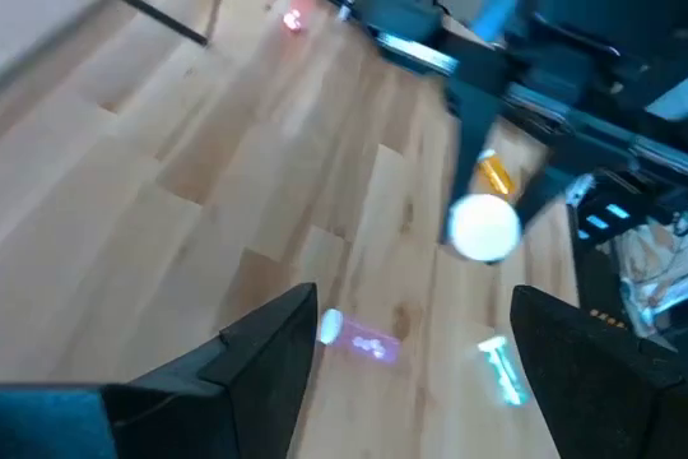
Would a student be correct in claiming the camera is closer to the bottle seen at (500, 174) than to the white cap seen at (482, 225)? no
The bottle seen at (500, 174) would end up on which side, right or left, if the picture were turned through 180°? left
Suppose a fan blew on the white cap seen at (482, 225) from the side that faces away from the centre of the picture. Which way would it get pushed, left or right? left
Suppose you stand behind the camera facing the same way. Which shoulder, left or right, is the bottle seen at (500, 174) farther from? left
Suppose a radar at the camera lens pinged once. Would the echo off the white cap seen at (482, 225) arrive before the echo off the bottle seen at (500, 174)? yes
